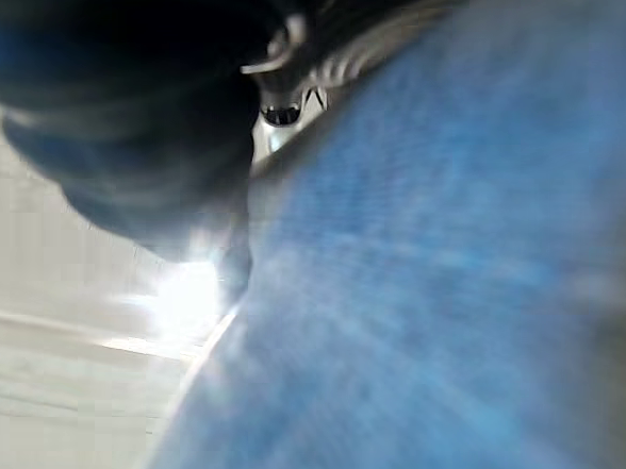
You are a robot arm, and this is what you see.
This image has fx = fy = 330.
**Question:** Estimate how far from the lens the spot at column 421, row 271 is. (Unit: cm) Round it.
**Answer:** Approx. 6 centimetres.

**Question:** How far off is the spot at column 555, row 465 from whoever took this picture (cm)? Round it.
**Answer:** Approx. 4 centimetres.

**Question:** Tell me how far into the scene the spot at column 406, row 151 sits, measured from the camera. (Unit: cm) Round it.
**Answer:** Approx. 7 centimetres.

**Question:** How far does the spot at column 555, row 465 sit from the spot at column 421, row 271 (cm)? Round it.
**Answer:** Approx. 3 centimetres.

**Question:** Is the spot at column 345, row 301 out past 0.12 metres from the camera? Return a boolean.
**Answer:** False

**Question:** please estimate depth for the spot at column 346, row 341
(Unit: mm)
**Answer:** Approx. 61 millimetres.

